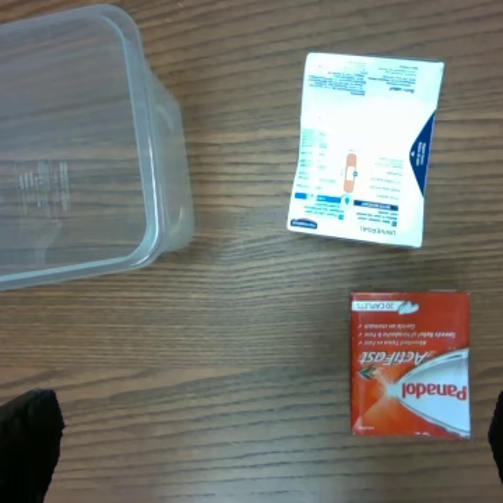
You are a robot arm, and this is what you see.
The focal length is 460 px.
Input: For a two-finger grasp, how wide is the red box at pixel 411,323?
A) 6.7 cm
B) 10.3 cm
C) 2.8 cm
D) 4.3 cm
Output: A) 6.7 cm
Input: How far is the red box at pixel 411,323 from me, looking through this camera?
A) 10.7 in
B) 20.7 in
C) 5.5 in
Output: A) 10.7 in
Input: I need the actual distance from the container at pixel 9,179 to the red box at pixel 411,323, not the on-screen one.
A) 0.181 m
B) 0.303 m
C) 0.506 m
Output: B) 0.303 m
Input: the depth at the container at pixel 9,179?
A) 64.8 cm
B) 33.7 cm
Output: B) 33.7 cm
